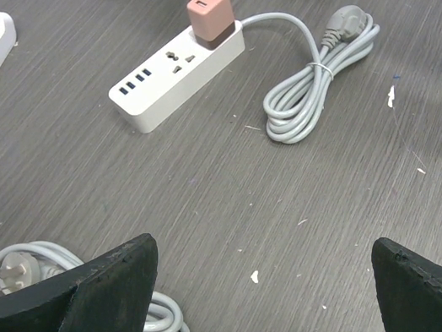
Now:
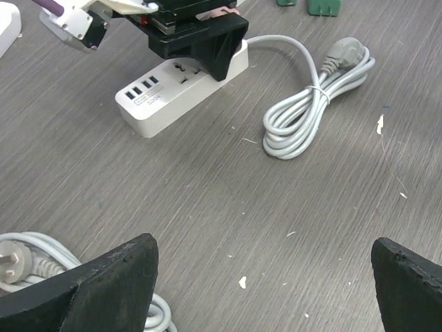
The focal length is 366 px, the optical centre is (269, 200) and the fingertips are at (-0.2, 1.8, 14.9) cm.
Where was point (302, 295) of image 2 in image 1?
[318, 285]
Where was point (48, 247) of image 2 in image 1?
[55, 256]
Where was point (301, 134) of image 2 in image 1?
[305, 115]
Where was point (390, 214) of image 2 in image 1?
[408, 193]
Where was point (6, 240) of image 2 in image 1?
[12, 251]
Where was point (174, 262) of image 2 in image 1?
[183, 260]
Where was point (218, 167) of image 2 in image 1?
[221, 159]
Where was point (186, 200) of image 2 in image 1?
[191, 196]
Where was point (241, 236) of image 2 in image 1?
[250, 229]
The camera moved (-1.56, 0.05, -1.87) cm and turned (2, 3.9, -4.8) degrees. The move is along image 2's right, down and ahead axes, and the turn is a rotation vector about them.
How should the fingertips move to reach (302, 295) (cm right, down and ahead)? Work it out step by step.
In image 1: (318, 285)
Lens distortion: small
Without the rotation = (318, 285) rotated by (-2, -3.9, 4.8) degrees = (285, 301)
Parallax in x = 285 - 302 = -17 px
Pixels from centre = 285 - 269 = 16 px
Depth = (focal length × move right - pixels from centre × move ahead) / parallax = (366 × (-1.56) - 16 × (-1.87)) / (-17) = (-570.96 - (-29.92)) / (-17) = -541.04 / (-17) = 31.8 cm
Right of the camera = (x - centre x) × depth / focal length = (302 - 269) × 31.8 / 366 = 2.9 cm
Down from the camera = (y - centre y) × depth / focal length = (295 - 200) × 31.8 / 366 = 8.3 cm
From the fingertips = (right, down, depth) - fingertips = (2.9, 8.3, 31.8) - (-0.2, 1.8, 14.9) = (3.1, 6.5, 16.9) cm
Between the fingers? no
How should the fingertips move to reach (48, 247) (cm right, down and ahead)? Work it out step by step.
In image 1: (55, 256)
Lens distortion: small
Without the rotation = (55, 256) rotated by (-2, -3.9, 4.8) degrees = (14, 252)
Parallax in x = 14 - 48 = -34 px
Pixels from centre = 14 - 269 = -255 px
Depth = (focal length × move right - pixels from centre × move ahead) / parallax = (366 × (-1.56) - (-255) × (-1.87)) / (-34) = (-570.96 - 476.85) / (-34) = -1047.81 / (-34) = 30.8 cm
Right of the camera ≈ -18.8 cm
Down from the camera ≈ 4.1 cm
From the fingertips = (right, down, depth) - fingertips = (-18.8, 4.1, 30.8) - (-0.2, 1.8, 14.9) = (-18.6, 2.3, 15.9) cm
Between the fingers? no
